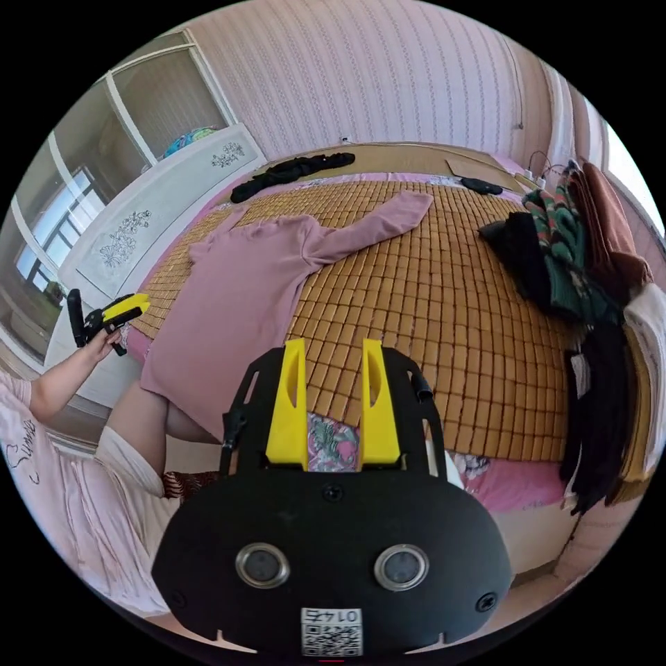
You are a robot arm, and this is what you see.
Depth-wise, of the surface at (368, 289) and the surface at (497, 434), the nearer is the surface at (497, 434).
Depth-wise, of the surface at (187, 193) and the surface at (205, 373), the nearer is the surface at (205, 373).
Depth-wise, of the surface at (366, 236) and the surface at (457, 390), the nearer is the surface at (457, 390).
The 3D distance between the surface at (497, 434) and the surface at (368, 289) comes to 350 mm.
The surface at (275, 190) is at a depth of 821 mm.
The distance from the surface at (187, 193) to the surface at (205, 373) is 1422 mm.
The Euclidean distance from the surface at (366, 236) to the surface at (275, 190) measures 762 mm.
